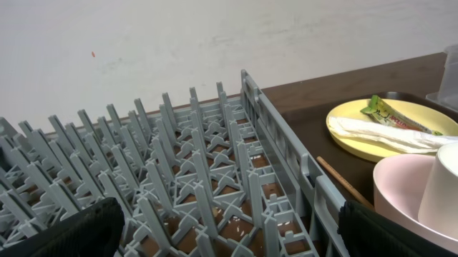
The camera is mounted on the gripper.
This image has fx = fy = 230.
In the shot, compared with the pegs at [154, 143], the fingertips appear lower.
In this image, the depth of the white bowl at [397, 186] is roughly 27.0 centimeters.
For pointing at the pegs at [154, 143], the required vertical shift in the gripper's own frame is down.
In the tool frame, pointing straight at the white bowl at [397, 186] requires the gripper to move down.
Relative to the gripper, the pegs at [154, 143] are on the left.
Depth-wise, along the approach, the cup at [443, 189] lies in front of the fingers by 8.3 centimeters.
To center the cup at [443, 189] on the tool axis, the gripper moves 18.2 centimeters right and 6.1 centimeters down.
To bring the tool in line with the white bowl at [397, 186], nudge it right.
